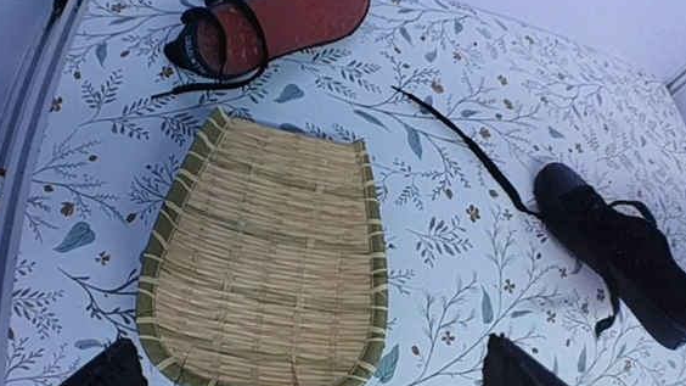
Could you estimate how far the floral cloth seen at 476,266 is from the fingertips of the gripper? No need to be exact. -> 30 cm.
Measure the gap from the fingertips to the shoe seen at 310,6. No need to be exact. -> 35 cm.
